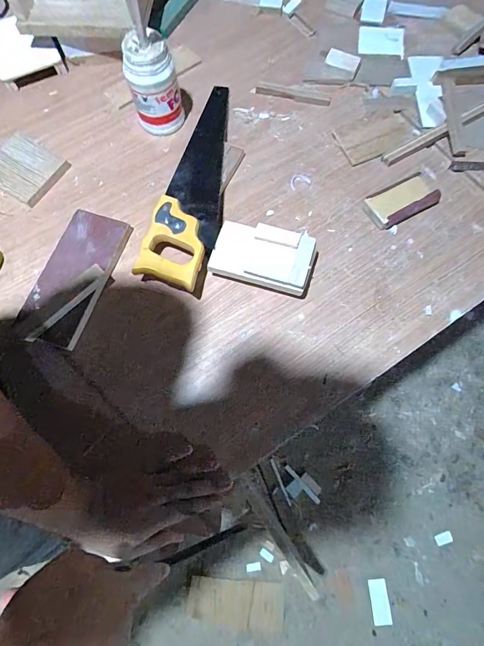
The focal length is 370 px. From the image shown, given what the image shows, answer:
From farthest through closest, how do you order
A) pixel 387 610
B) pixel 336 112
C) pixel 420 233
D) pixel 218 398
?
1. pixel 387 610
2. pixel 336 112
3. pixel 420 233
4. pixel 218 398

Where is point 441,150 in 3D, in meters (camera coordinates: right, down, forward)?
(0.337, -0.290, 0.623)

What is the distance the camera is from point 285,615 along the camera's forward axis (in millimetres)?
1023

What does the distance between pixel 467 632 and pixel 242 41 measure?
1505 mm

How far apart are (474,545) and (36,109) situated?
1.494 meters

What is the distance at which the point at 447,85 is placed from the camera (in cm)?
65.7

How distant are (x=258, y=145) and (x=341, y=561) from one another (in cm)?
109.5

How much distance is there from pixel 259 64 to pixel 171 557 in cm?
122.8

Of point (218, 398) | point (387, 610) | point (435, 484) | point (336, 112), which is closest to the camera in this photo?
point (218, 398)

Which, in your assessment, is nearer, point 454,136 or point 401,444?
point 454,136

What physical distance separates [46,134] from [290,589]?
123.5 cm

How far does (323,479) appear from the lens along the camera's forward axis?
44.12 inches

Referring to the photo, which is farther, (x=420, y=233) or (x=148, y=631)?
(x=148, y=631)

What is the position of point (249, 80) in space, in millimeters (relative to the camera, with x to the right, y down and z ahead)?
(14, -439, 669)

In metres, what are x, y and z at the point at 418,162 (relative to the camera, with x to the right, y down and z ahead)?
(0.293, -0.266, 0.614)

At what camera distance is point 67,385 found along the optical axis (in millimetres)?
506

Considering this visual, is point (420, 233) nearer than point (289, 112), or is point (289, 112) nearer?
point (420, 233)

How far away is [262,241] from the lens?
0.525m

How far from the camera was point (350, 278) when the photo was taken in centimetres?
55.6

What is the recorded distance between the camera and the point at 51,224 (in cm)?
59.9

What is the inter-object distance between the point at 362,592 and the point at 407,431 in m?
0.469

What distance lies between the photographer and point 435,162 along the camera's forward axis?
614 millimetres

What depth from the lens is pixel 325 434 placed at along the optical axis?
3.750ft
